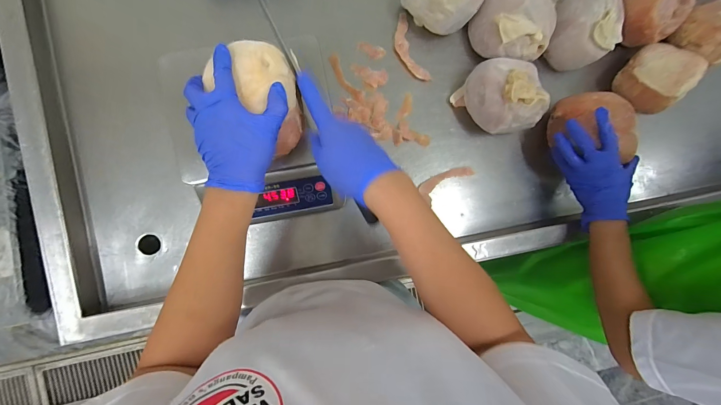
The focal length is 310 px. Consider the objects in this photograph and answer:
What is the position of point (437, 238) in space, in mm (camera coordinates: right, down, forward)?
(81, 37, 321)

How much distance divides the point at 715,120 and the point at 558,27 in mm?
488

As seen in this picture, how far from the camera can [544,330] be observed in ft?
4.923

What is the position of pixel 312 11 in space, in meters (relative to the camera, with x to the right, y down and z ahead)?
(-0.098, -0.390, 0.626)

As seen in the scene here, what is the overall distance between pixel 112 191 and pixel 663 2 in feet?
3.357

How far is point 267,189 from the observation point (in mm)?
479

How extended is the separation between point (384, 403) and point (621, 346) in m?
0.425

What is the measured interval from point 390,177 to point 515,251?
0.354m

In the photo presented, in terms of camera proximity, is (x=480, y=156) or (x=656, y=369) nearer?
(x=656, y=369)

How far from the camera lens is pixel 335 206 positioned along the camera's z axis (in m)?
0.524

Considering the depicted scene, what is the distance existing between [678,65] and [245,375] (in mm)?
854

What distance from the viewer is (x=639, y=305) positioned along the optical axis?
0.426 m

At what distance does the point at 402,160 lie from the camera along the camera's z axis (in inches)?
21.97

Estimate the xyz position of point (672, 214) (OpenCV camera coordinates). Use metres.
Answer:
(0.502, 0.019, 0.493)

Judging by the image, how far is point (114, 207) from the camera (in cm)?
51.7

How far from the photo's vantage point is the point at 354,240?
0.557 m

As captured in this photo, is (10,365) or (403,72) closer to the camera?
(403,72)

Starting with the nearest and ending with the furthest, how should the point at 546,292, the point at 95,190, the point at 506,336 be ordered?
the point at 506,336, the point at 95,190, the point at 546,292

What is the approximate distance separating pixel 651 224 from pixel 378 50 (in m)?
0.566

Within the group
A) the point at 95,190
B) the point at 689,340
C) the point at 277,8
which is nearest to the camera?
the point at 689,340

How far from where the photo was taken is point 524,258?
0.740 m

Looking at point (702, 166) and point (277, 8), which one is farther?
point (702, 166)

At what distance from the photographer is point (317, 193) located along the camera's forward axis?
0.502m
